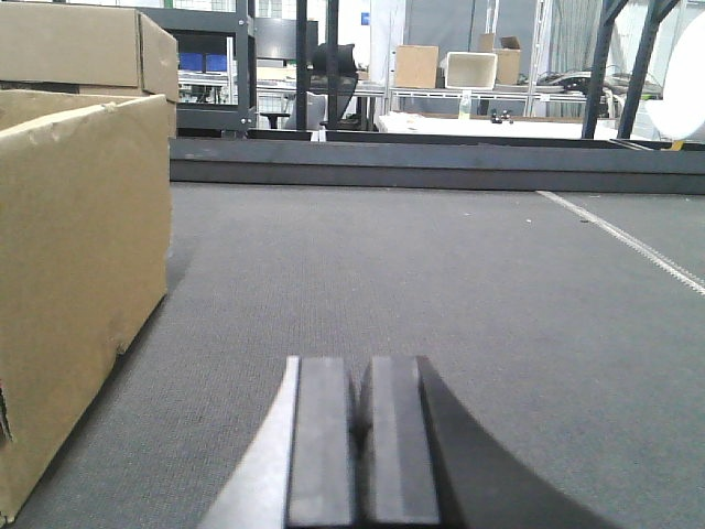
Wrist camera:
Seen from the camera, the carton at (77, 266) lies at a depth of 320 mm.
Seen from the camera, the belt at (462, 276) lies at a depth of 613 mm.
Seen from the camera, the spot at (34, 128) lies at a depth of 264 mm.
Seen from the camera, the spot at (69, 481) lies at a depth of 301 mm.
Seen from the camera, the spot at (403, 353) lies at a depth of 447 mm.
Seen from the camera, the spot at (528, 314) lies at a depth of 525 mm.
